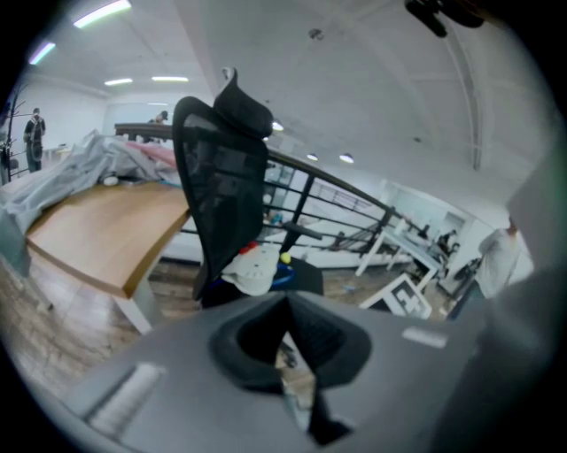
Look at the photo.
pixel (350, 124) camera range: 319.5 cm
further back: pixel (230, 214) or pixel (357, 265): Pixel (357, 265)
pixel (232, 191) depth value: 42.0 cm
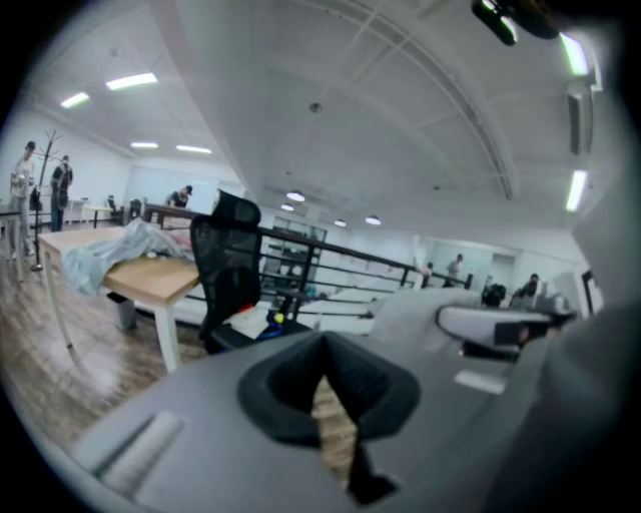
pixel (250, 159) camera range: 286.8 cm
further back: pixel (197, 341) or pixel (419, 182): Pixel (419, 182)
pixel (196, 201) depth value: 385.8 cm
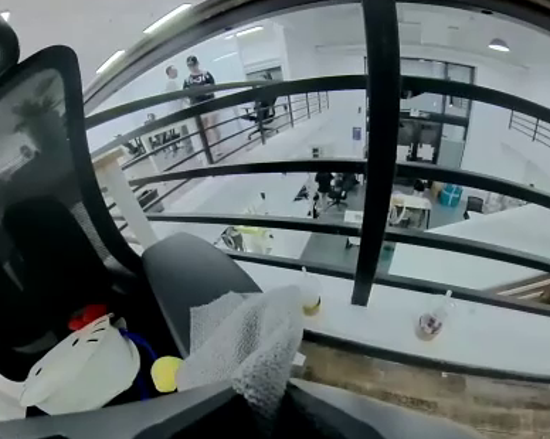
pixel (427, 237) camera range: 49.4 cm
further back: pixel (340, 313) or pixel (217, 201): Pixel (217, 201)
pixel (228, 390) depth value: 6.8 cm
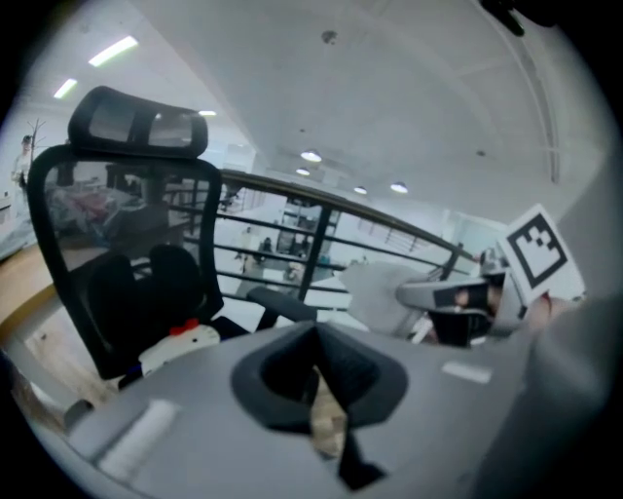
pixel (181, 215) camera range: 32.2 cm
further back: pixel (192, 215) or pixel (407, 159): Pixel (407, 159)
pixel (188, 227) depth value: 34.4 cm
